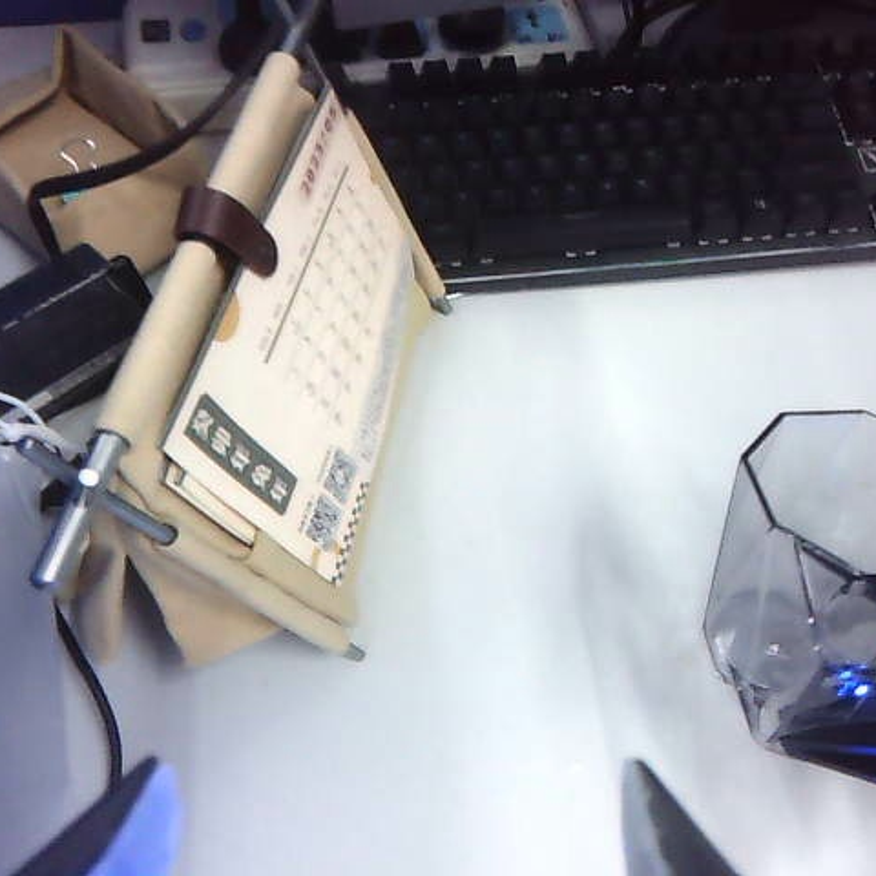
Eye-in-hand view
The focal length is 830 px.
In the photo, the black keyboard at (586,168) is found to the right of the gripper.
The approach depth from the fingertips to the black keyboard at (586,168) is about 39.6 cm.
